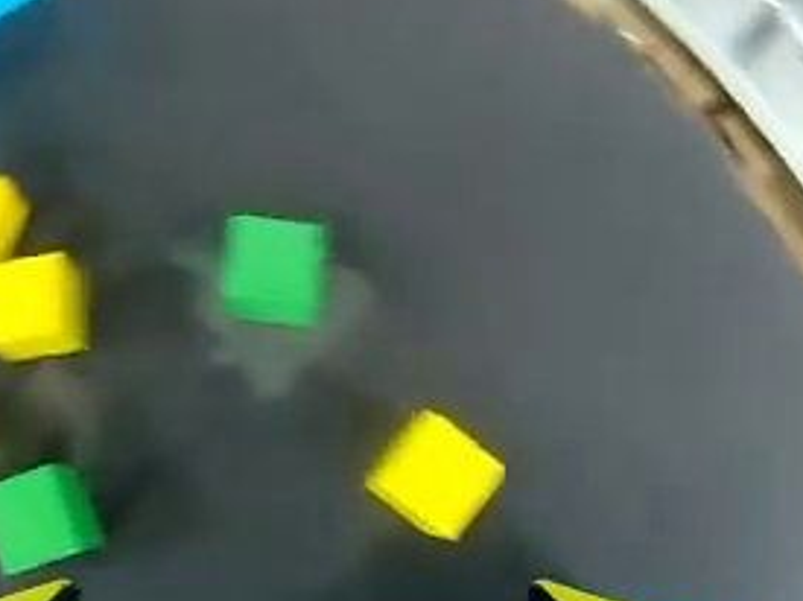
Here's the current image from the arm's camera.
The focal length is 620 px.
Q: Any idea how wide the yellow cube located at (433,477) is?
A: Approx. 3.4 cm
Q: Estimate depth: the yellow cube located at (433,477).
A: Approx. 19.0 cm
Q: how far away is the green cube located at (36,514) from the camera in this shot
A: Approx. 17.9 cm
